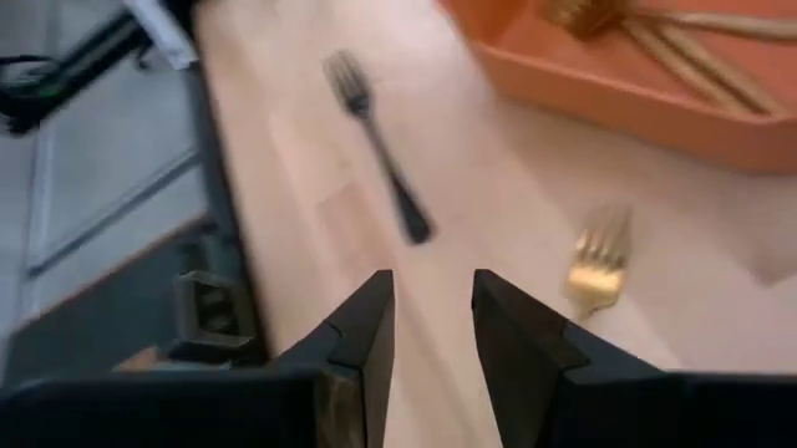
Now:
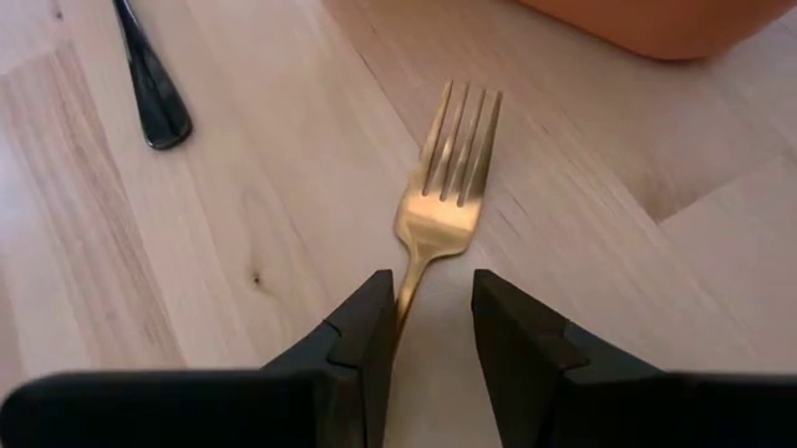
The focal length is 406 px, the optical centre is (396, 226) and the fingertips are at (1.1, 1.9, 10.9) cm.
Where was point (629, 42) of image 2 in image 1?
[726, 165]
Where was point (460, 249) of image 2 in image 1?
[610, 302]
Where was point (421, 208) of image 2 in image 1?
[580, 277]
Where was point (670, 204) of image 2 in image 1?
[779, 272]
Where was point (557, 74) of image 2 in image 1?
[676, 186]
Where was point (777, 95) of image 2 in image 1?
out of view
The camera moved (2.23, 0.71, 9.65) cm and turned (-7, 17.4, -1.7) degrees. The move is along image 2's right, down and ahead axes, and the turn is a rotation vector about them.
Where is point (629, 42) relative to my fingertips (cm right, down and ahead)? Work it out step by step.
Same point in image 1: (726, 165)
Lens distortion: small
With the camera's turn undone = (726, 165) rotated by (7, -17.4, 1.7) degrees = (564, 134)
Disparity in y = 134 − 42 = 92 px
Pixels from centre = 134 − 226 = -92 px
Depth = (focal length × move down − pixels from centre × move ahead) / disparity = (406 × 0.71 − (-92) × 9.65) / 92 = (288.26 − (-887.8)) / 92 = 1176.06 / 92 = 12.8 cm
Right of the camera ≈ 7.5 cm
Down from the camera ≈ -5.9 cm
From the fingertips = (right, down, depth) − fingertips = (7.5, -5.9, 12.8) − (1.1, 1.9, 10.9) = (6.4, -7.8, 1.9) cm
Between the fingers? no
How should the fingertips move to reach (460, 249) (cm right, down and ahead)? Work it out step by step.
Same point in image 1: (610, 302)
Lens distortion: small, but the shift is too small to rely on once the turn is undone
Depth by eye ≈ 11.8 cm
Right of the camera = (x − centre x) × depth / focal length = (460 − 396) × 11.8 / 406 = 1.9 cm
Down from the camera = (y − centre y) × depth / focal length = (249 − 226) × 11.8 / 406 = 0.7 cm
From the fingertips = (right, down, depth) − fingertips = (1.9, 0.7, 11.8) − (1.1, 1.9, 10.9) = (0.8, -1.2, 0.9) cm
Between the fingers? maybe
